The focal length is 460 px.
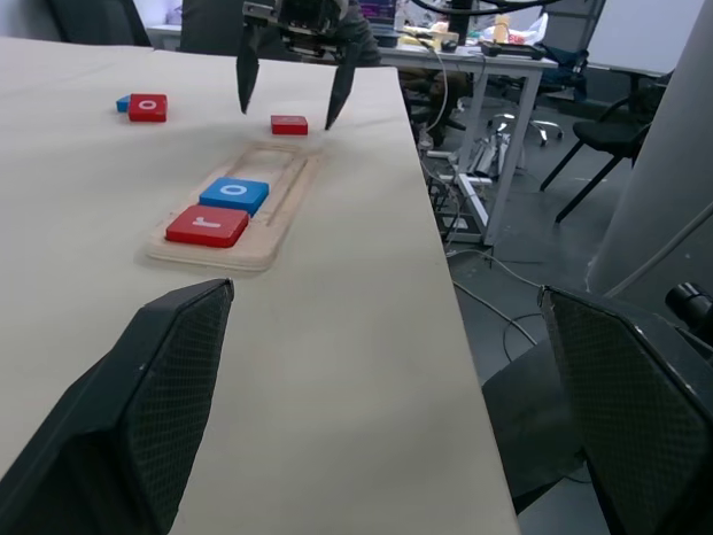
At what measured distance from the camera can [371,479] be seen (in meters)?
0.115

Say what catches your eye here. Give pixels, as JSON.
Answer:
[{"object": "black office chair", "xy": [595, 141]}, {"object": "thick grey pillar", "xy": [664, 198]}]

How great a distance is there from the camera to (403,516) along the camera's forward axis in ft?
0.354

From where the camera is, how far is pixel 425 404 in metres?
0.141

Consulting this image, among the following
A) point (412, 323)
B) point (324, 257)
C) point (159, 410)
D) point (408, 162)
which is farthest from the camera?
point (408, 162)

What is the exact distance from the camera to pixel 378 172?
1.045 ft

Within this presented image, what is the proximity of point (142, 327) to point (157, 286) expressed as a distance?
0.123 metres

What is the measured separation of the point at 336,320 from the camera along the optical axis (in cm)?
17.3

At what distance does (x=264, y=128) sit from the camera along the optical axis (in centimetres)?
38.6

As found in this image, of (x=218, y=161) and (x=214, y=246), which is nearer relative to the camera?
(x=214, y=246)

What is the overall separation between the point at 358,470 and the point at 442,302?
0.298 ft

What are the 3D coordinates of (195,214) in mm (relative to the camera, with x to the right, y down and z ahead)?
(-78, -26, 217)

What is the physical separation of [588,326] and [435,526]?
0.201 ft

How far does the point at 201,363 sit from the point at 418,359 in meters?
0.093

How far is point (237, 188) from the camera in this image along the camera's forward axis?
24.6 centimetres

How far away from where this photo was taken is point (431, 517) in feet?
0.356

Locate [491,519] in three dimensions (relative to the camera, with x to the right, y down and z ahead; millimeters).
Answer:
(33, 61, 108)

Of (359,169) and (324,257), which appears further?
(359,169)
